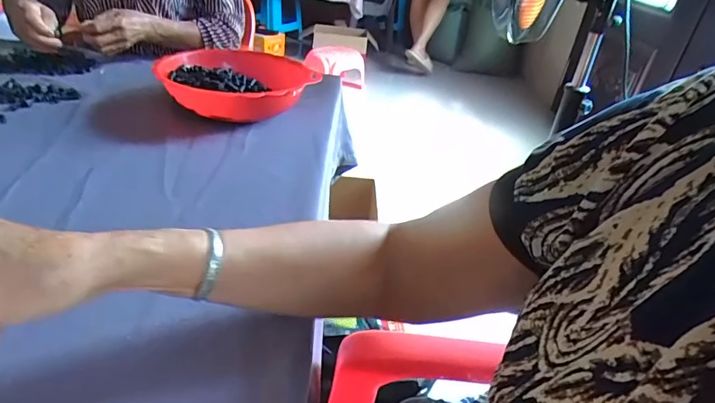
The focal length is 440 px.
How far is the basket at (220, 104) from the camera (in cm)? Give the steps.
Edges: (153, 65), (321, 80)
Physical span: about 27.7 cm
Apparent span = sqrt((321 - 153)^2 + (80 - 65)^2) = 169 px
Depth = focal length * physical span / apparent span = 440 * 27.7 / 169 = 72.1 cm
